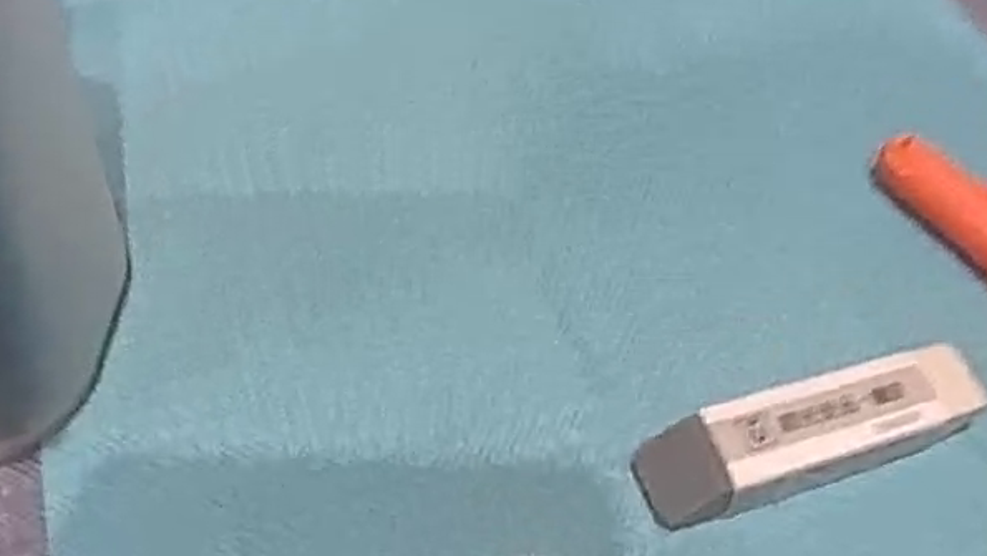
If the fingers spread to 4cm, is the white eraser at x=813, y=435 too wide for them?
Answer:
no
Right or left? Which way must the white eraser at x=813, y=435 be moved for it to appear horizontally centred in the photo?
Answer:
left
